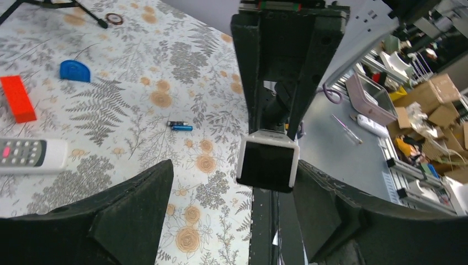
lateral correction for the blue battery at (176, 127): left
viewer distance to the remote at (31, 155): 13.1 inches
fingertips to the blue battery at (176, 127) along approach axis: 9.5 inches
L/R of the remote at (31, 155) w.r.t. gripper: left
